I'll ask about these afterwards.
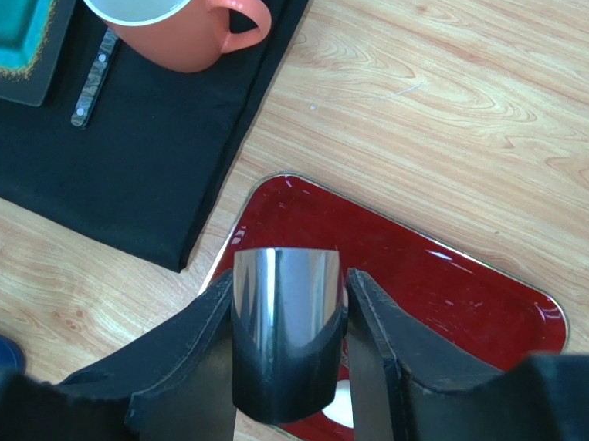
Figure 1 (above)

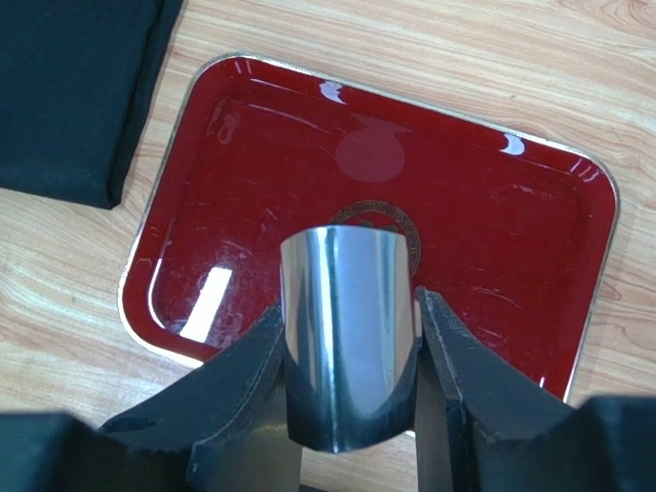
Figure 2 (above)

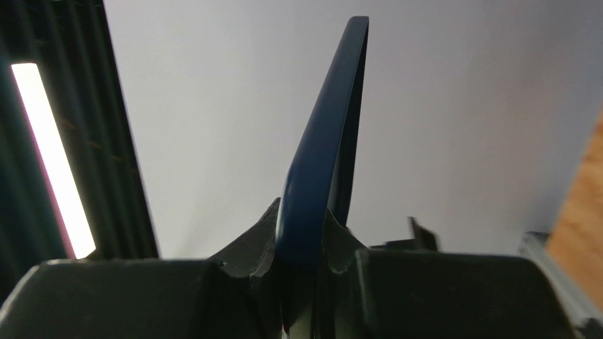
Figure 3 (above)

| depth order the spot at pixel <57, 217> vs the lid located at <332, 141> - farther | the spot at pixel <57, 217> |
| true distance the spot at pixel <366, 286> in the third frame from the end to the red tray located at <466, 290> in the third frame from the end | 25.4 cm |
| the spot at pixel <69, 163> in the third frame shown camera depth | 161.8 cm |
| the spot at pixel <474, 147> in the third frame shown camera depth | 61.0 cm |
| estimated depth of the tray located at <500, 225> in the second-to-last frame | 33.3 cm |
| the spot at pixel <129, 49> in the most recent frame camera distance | 64.6 cm |
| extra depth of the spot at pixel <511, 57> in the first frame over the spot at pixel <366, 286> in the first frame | 24.7 cm |
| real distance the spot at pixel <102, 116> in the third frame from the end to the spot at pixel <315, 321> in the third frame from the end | 33.4 cm |
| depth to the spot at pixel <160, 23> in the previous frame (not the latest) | 35.5 cm |
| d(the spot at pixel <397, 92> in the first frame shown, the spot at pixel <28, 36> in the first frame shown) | 29.3 cm |
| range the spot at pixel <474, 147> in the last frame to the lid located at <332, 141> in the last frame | 61.5 cm |
